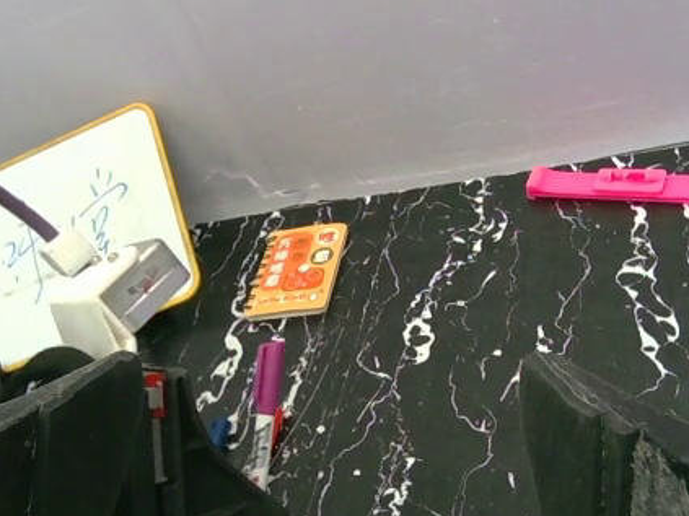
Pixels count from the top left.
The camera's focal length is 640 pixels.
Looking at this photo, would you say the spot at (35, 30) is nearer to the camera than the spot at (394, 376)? no
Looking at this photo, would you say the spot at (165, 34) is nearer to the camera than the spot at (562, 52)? no
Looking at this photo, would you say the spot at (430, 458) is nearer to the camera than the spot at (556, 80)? yes
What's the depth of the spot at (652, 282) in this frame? 0.427 meters
